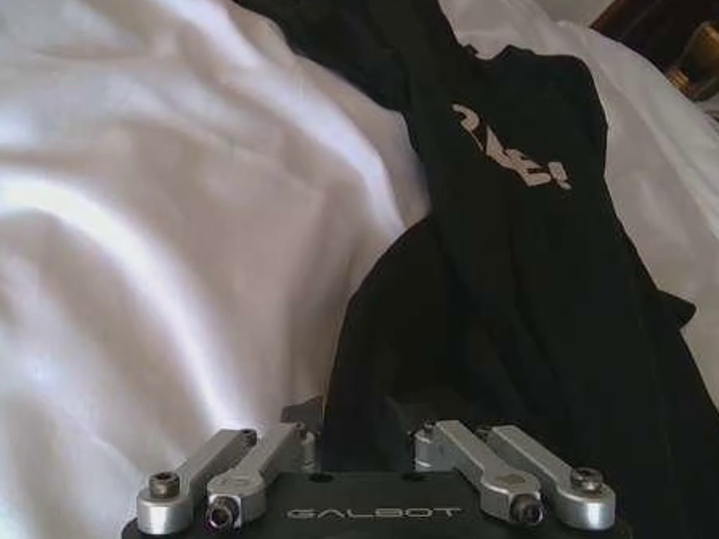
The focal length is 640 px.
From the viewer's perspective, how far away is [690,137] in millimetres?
1256

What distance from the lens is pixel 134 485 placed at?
0.577 feet

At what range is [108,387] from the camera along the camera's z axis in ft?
0.619

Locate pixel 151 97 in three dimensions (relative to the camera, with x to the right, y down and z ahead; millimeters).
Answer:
(-91, -76, 273)

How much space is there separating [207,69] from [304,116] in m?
0.055

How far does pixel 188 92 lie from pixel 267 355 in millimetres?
135

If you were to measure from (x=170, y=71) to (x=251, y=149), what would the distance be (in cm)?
5.3

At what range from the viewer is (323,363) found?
0.841ft

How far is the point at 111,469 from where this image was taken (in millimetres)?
174

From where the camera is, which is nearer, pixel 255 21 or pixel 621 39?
pixel 255 21

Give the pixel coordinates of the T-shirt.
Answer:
(527,283)

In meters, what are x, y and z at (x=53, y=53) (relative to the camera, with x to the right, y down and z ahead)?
(-0.128, -0.091, 0.258)

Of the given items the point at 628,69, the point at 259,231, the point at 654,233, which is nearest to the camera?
the point at 259,231

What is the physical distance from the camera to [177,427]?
19.5cm

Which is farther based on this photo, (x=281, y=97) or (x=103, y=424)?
(x=281, y=97)

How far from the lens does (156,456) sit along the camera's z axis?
185mm

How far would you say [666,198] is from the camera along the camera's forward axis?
886mm

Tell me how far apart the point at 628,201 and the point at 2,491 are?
760 millimetres
